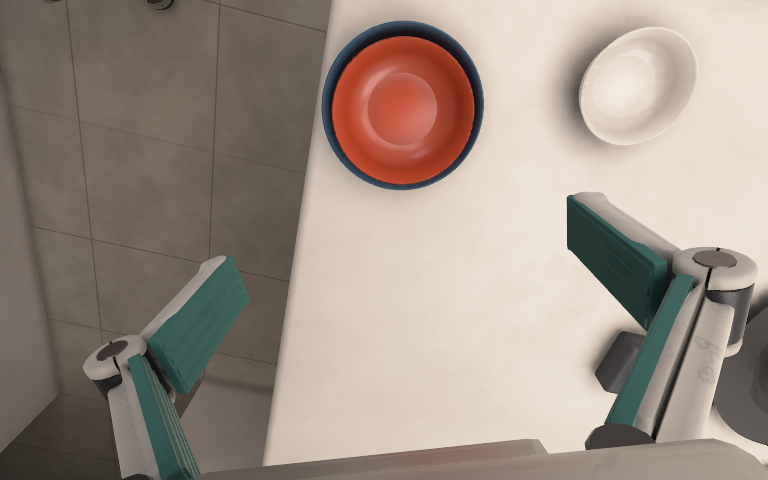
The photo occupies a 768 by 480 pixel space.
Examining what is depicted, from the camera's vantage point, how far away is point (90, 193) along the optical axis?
142.3cm

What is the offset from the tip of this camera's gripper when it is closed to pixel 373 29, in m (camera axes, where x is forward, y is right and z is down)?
(0.184, -0.015, -0.196)

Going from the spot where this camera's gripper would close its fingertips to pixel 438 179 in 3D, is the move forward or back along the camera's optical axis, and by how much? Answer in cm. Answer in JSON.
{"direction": "forward", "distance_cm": 24.2}

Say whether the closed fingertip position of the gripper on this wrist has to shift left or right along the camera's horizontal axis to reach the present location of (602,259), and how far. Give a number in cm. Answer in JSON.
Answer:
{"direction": "right", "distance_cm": 7.0}

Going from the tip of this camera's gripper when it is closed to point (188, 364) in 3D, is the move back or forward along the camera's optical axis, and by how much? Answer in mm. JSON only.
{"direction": "back", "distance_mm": 37}

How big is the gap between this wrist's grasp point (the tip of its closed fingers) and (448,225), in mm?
340

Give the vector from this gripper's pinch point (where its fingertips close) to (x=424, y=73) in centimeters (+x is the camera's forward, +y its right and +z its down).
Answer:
(23.8, 3.7, -17.9)

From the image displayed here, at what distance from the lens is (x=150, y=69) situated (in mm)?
1233

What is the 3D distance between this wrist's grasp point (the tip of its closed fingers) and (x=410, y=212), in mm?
328

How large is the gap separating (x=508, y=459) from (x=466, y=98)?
387mm

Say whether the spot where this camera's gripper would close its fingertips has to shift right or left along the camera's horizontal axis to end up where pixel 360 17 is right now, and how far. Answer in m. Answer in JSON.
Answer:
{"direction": "left", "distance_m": 0.030}

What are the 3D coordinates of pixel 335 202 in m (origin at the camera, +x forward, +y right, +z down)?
(0.494, -0.061, -0.047)

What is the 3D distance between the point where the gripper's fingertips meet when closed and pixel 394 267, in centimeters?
36.2

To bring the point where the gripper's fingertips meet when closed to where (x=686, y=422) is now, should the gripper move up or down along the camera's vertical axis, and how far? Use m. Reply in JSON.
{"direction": "down", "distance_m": 0.029}

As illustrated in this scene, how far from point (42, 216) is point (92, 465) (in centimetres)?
147.8

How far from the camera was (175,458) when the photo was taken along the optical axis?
81 millimetres

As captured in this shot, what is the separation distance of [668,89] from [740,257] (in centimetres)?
40.7

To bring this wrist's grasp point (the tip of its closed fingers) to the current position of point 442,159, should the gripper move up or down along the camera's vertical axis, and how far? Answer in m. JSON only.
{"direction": "up", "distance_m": 0.091}

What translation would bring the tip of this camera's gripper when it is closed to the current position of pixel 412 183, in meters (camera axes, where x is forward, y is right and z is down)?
(0.249, 0.025, -0.065)

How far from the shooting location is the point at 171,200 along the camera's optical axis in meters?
1.424
